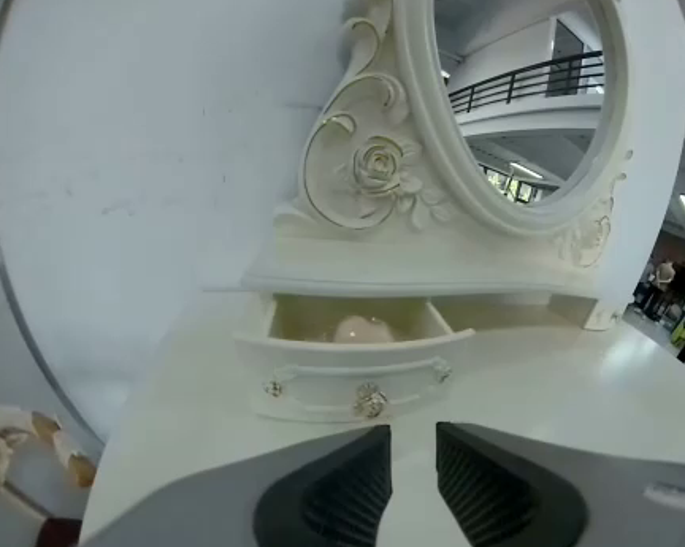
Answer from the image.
Relative to the camera, the spot at pixel (365,279) sits at a depth of 202 mm.
The segment joining the spot at pixel (365,279) and the spot at pixel (530,222) has a length of 330 mm.
Of the spot at pixel (344,254) and the spot at pixel (530,222), the one in front from the camera's view is the spot at pixel (344,254).
Taking depth into account, the spot at pixel (349,249) and the spot at pixel (417,382) are 177 mm apart.
The spot at pixel (349,249) has a depth from the camera of 292 mm.
From where the picture was taken, the spot at pixel (622,311) is about 309 mm away.
